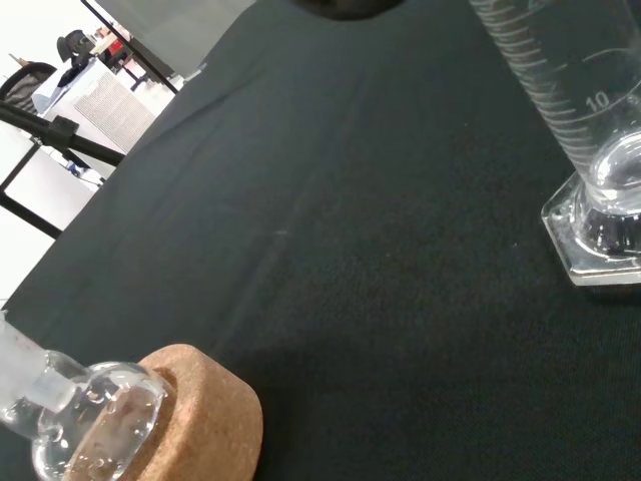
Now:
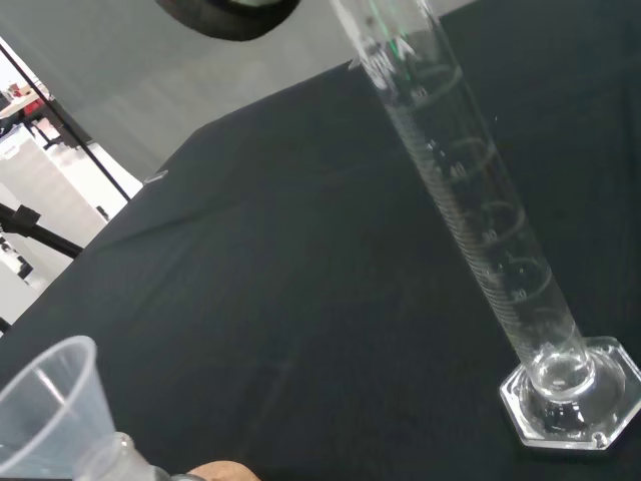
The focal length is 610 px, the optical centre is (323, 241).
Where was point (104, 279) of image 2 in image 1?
[135, 178]
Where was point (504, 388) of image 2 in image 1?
[548, 211]
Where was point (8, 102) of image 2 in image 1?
[93, 44]
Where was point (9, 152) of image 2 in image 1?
[88, 88]
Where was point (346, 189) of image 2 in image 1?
[374, 28]
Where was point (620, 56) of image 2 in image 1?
out of view
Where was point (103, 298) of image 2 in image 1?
[131, 196]
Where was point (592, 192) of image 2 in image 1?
out of view
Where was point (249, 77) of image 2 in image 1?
out of view
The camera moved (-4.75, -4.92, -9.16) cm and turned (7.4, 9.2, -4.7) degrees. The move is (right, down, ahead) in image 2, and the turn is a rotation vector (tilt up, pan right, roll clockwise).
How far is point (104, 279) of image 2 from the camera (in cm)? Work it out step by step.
Match in image 1: (135, 178)
Lens distortion: small
Without the rotation = (135, 178) rotated by (-7.4, -9.2, 4.7) degrees = (26, 235)
Parallax in x = 26 - 104 = -78 px
Pixels from centre = 26 - 323 = -297 px
Depth = (focal length * move right - pixels from centre * move ahead) / parallax = (610 * (-4.75) - (-297) * (-9.16)) / (-78) = (-2897.5 - 2720.52) / (-78) = -5618.02 / (-78) = 72.0 cm
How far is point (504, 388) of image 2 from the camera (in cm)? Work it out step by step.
Match in image 1: (548, 211)
Lens distortion: small
Without the rotation = (548, 211) rotated by (-7.4, -9.2, 4.7) degrees = (441, 303)
Parallax in y = 303 - 388 = -85 px
Pixels from centre = 303 - 241 = 62 px
Depth = (focal length * move down - pixels from centre * move ahead) / parallax = (610 * (-4.92) - 62 * (-9.16)) / (-85) = (-3001.2 - (-567.92)) / (-85) = -2433.28 / (-85) = 28.6 cm
